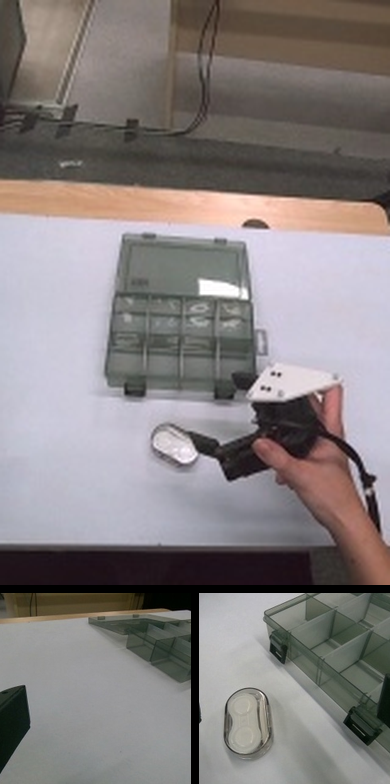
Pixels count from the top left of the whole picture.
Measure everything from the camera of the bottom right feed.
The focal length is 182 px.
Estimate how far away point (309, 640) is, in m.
0.210
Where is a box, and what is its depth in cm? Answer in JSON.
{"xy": [366, 650], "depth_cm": 19.1}
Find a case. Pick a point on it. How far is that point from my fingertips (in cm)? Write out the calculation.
Where the fingertips would meet: pixel (289, 694), depth ≈ 11.2 cm
Case: pixel (247, 722), depth ≈ 15.4 cm
Ahead = object depth − fingertip depth = 15.4 − 11.2 = 4.2 cm
Right of the fingertips ≈ -3.2 cm
Down from the fingertips ≈ 2.7 cm
Total distance = √(ahead² + right² + down²) = √(4.2² + (-3.2)² + 2.7²) = 5.9 cm
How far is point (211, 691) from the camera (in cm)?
20.0
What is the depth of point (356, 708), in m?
0.137
